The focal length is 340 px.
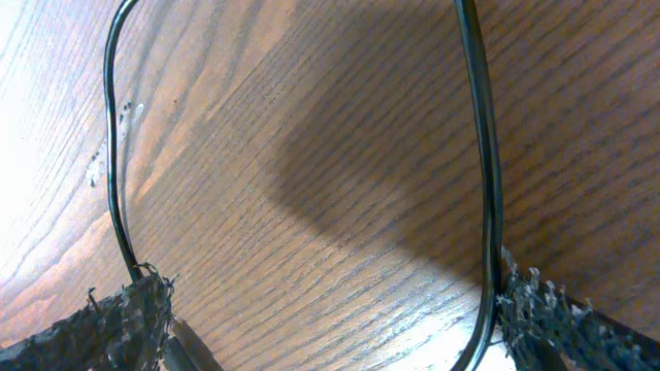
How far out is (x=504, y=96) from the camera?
9.6 cm

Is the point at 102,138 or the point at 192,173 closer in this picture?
the point at 192,173

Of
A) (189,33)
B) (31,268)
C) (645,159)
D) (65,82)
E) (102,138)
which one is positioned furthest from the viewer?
(31,268)

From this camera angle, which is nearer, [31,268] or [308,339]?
[308,339]

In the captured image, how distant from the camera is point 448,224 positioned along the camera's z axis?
10.5 centimetres

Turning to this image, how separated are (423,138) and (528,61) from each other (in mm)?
35

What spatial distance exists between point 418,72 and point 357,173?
3.9 centimetres

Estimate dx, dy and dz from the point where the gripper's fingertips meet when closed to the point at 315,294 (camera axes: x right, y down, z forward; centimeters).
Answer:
(-0.4, 0.9, 3.8)

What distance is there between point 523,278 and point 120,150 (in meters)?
0.22

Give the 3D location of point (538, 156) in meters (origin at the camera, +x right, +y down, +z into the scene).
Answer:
(0.059, -0.008, 0.092)

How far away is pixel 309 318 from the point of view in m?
0.13

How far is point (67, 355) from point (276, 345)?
0.318 ft

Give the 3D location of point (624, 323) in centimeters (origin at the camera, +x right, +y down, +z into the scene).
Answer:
(7.5, 3.5, 8.4)

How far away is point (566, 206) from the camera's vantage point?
89mm

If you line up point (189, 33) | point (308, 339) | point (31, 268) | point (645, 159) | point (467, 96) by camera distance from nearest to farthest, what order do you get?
point (645, 159)
point (467, 96)
point (308, 339)
point (189, 33)
point (31, 268)

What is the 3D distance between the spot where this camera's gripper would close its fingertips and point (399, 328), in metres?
0.04

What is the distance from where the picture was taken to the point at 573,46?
87 millimetres

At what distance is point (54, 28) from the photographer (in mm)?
246

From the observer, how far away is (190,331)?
0.17 meters

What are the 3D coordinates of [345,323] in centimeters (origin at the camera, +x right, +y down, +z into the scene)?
(0.7, 5.2, 12.6)

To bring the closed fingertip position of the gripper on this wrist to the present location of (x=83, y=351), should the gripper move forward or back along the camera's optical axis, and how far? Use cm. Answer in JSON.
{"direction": "back", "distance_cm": 3.2}

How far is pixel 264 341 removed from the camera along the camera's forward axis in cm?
14.8

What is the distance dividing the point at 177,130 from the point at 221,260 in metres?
0.07

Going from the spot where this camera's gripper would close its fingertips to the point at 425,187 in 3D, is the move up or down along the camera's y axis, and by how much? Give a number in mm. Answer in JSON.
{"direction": "up", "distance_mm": 34}

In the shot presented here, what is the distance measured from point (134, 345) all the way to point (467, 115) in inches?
4.35

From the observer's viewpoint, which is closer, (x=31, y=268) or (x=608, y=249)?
(x=608, y=249)

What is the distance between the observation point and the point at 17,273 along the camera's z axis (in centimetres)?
30.3
